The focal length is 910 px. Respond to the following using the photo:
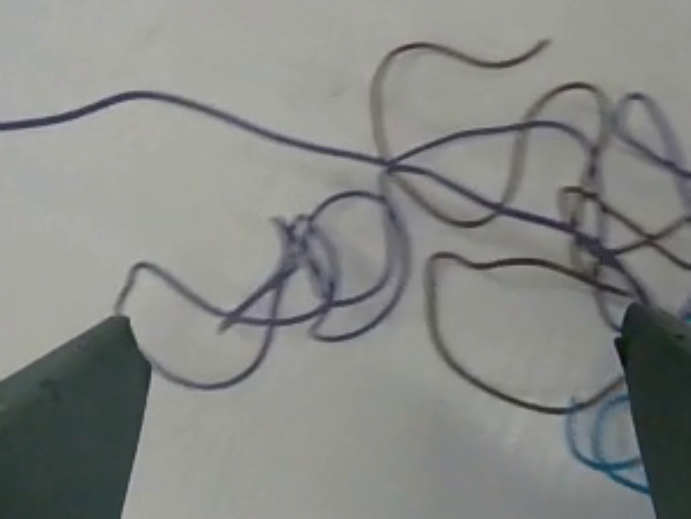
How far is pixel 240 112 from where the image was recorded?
0.305 metres

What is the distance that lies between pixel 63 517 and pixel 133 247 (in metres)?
0.200

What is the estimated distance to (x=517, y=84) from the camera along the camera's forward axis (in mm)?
276

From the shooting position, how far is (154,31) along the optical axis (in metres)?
0.324

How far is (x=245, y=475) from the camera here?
0.279 m

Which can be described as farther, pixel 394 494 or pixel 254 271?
pixel 254 271

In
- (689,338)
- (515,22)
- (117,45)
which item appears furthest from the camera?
(117,45)

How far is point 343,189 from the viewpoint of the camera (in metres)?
0.287

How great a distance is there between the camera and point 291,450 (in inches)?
10.84

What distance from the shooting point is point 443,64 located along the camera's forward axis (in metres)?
0.285

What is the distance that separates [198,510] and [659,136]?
0.582 ft

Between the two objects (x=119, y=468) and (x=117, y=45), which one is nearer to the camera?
(x=119, y=468)

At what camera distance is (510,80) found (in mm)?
277

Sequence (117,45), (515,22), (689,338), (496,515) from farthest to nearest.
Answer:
(117,45)
(515,22)
(496,515)
(689,338)

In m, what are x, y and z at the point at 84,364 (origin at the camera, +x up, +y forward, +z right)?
(-0.014, 0.124, -0.035)

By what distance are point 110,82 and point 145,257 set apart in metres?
0.067

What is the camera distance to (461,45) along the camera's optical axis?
284 millimetres

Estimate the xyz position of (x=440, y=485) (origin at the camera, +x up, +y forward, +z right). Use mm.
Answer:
(-64, 259, 27)

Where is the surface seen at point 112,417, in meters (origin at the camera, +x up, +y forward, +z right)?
(-0.023, 0.135, -0.034)

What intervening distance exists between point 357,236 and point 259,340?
0.045 m

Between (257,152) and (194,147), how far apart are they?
2.4cm

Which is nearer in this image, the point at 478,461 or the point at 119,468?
the point at 119,468

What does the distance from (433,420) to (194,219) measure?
104 millimetres
